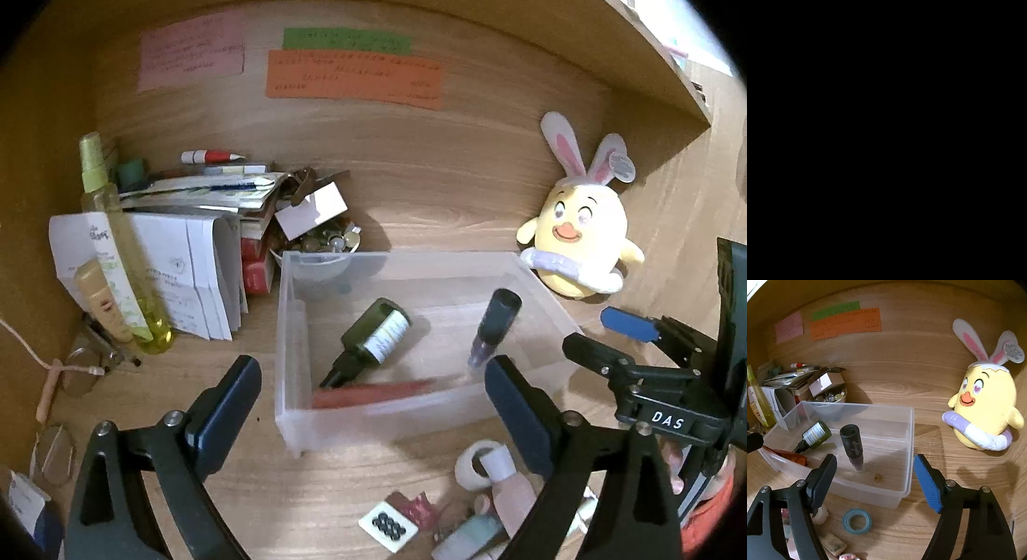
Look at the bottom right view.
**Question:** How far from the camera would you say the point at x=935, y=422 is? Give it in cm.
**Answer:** 32.6

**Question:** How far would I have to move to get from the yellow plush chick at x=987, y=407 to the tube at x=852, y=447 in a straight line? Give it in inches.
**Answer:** 8.7

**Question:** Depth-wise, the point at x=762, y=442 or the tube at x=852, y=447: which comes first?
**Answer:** point at x=762, y=442

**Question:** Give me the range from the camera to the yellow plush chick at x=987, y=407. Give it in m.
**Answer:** 0.176

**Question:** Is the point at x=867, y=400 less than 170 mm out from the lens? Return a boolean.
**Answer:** False

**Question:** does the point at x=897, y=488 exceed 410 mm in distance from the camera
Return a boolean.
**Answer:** False

